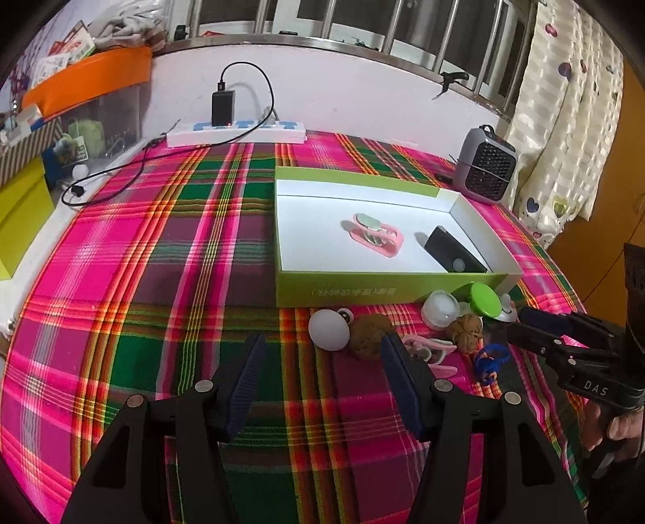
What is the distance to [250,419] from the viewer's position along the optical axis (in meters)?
0.11

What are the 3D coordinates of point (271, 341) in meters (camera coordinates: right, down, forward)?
(-0.031, 0.042, 0.146)

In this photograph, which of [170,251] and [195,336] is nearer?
[195,336]

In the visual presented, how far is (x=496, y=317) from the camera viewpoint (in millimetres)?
170

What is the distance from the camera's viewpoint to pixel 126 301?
140 millimetres

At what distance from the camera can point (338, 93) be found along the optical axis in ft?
1.42

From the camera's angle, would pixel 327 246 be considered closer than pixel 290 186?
Yes

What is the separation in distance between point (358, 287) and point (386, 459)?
10.9cm

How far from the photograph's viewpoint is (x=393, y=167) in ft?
1.32

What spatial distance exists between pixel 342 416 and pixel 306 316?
6.9cm

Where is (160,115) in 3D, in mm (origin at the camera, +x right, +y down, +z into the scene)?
(-358, -351, 377)

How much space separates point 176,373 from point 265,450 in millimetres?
68

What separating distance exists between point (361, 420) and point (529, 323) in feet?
0.61

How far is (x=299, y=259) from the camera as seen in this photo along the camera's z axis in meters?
0.20

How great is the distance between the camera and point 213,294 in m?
0.16

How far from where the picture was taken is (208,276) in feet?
0.56

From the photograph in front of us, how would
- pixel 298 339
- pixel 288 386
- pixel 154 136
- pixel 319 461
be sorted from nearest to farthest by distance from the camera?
pixel 319 461 → pixel 288 386 → pixel 298 339 → pixel 154 136

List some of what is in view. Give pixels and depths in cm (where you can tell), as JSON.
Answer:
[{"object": "pink clip", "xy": [377, 233], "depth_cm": 21.0}, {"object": "green lid", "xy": [486, 300], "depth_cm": 16.2}, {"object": "power strip", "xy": [236, 132], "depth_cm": 35.9}, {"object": "blue cord", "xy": [490, 359]}, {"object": "green-and-white box", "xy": [387, 287], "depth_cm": 16.6}, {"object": "white egg", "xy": [329, 331], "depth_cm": 13.7}]
